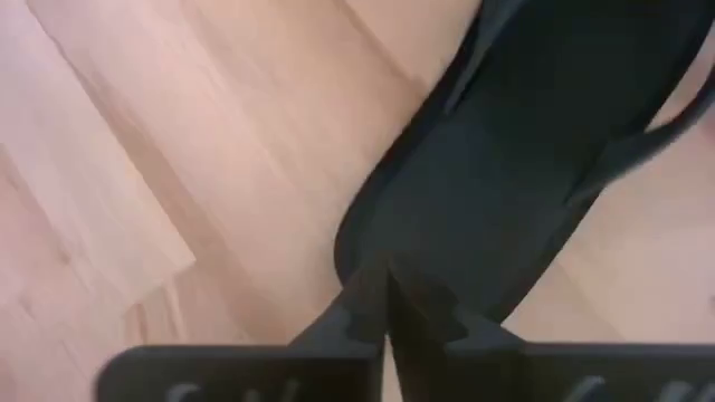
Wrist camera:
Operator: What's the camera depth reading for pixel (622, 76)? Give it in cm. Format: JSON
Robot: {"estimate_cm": 18.0}
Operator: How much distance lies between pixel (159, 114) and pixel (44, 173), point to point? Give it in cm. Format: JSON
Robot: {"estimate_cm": 6.2}
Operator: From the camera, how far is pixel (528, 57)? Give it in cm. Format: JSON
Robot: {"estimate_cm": 18.2}
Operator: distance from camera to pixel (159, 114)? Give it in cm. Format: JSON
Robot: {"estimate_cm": 18.5}
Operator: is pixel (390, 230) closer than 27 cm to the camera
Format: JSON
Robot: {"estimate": true}
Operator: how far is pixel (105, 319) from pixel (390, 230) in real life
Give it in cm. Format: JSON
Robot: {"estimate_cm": 13.9}
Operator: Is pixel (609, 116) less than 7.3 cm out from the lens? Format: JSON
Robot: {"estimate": false}
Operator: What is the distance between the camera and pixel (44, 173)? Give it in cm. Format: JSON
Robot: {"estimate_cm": 17.8}
